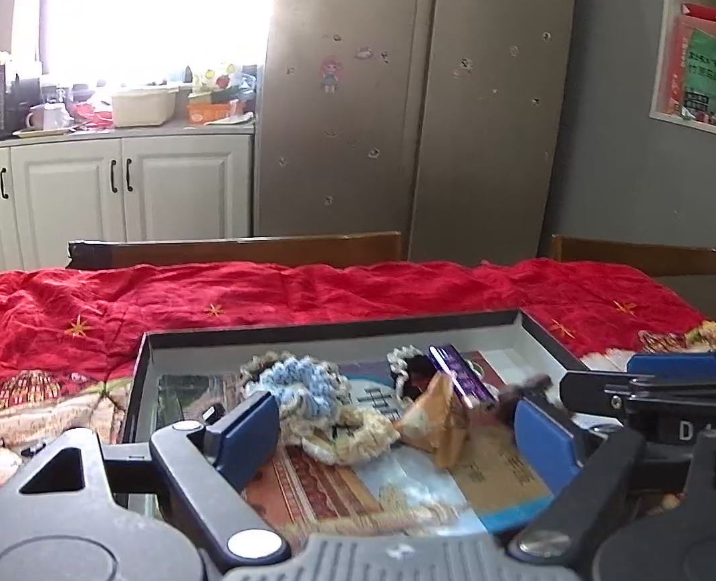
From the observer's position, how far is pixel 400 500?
27.4cm

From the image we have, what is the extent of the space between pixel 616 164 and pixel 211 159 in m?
1.305

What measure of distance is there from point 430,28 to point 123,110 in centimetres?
109.0

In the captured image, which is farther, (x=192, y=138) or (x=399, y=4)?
(x=192, y=138)

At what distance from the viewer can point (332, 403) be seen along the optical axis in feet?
1.022

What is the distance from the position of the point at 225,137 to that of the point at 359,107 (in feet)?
1.769

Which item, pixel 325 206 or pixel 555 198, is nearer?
pixel 325 206

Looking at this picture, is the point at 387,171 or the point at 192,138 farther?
the point at 192,138

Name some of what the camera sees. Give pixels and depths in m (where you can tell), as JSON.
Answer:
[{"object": "tall steel fridge", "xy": [414, 56], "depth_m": 1.269}, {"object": "blue crochet scrunchie", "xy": [304, 383]}, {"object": "cream scrunchie", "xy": [351, 434]}]

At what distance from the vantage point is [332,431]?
31.7 centimetres

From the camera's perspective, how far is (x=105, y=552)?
5.7 cm

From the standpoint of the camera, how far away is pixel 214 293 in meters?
0.491

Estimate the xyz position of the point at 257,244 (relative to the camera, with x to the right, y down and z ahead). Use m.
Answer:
(-0.135, -0.062, 0.657)

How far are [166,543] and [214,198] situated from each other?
1.712 m

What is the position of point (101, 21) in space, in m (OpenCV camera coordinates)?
(-1.125, -1.130, 1.691)

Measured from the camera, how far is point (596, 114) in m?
1.354

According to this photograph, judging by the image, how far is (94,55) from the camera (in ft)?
5.710

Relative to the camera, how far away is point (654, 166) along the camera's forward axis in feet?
3.784
